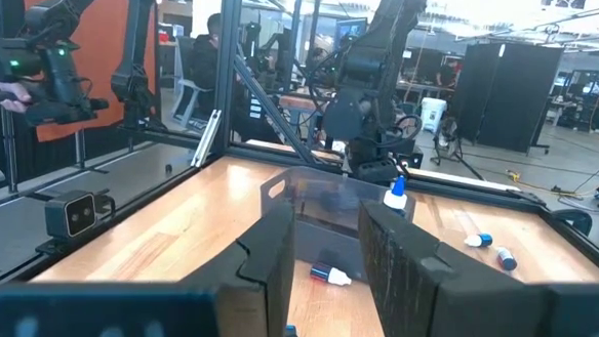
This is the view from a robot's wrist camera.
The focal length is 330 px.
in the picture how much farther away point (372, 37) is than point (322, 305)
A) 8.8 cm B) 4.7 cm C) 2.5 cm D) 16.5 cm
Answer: D
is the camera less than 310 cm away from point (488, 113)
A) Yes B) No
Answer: B
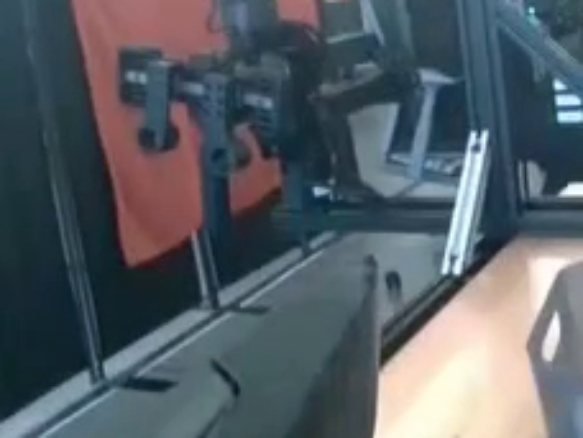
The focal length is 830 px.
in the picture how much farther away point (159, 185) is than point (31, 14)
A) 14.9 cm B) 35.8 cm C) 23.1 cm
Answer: B
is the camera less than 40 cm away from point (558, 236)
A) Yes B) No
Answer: B
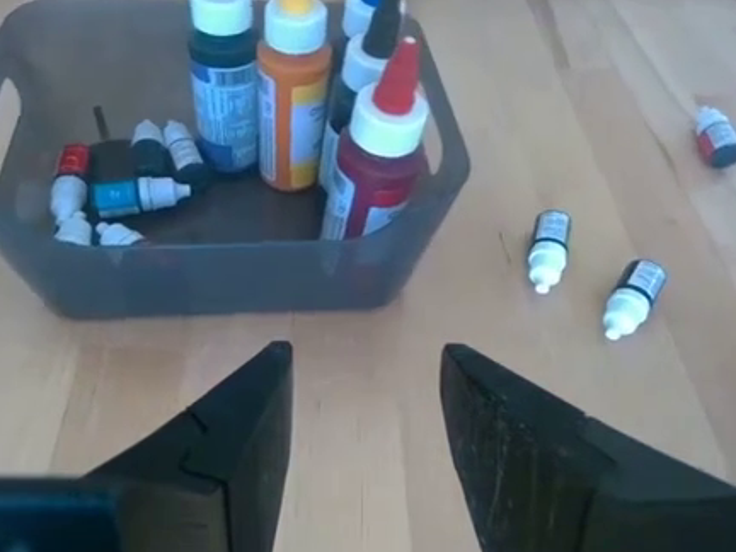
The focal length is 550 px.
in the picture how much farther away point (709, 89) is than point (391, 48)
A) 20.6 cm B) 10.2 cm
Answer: A
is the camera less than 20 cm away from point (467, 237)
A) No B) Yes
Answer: A
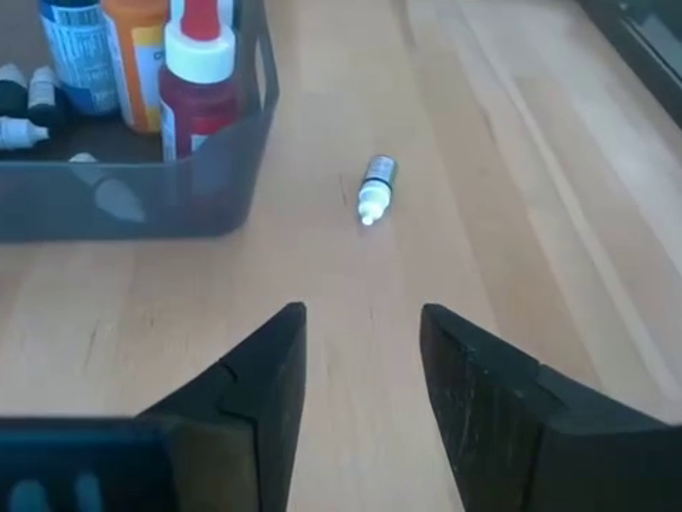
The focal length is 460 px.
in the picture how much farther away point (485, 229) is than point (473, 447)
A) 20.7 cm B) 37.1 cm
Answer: A
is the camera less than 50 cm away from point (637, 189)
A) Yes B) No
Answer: A
